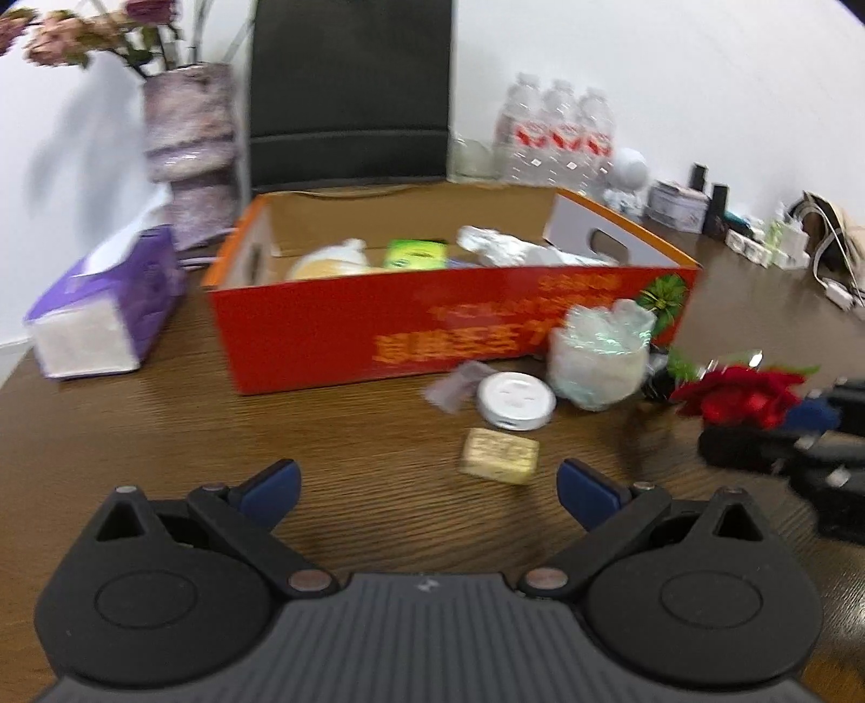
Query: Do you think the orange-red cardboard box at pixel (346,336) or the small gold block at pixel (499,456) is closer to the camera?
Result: The small gold block.
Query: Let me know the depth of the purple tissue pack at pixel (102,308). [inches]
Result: 8.0 in.
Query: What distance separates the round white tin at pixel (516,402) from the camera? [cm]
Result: 21.7 cm.
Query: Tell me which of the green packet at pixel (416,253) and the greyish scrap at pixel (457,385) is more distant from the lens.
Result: The green packet.
